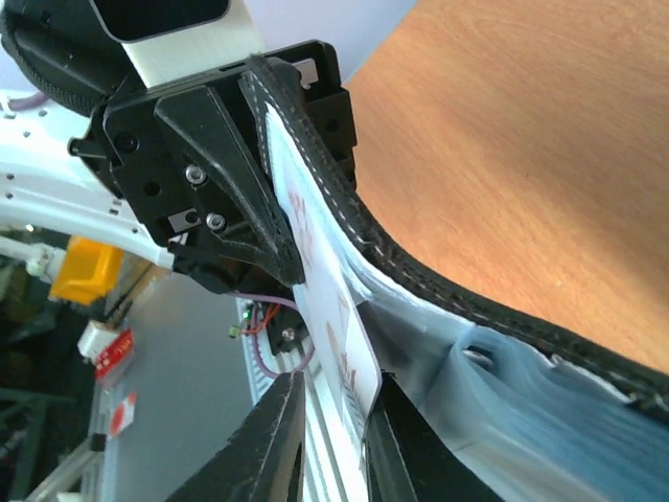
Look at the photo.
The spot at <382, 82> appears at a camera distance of 22.1 inches.
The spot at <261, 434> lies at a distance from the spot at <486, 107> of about 16.7 inches.
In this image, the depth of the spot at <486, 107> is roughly 16.3 inches.
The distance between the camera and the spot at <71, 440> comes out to 119.0 inches.
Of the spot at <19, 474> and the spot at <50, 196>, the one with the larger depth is the spot at <19, 474>.
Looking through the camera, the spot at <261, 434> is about 2.6 inches away.
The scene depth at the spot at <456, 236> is 14.9 inches.
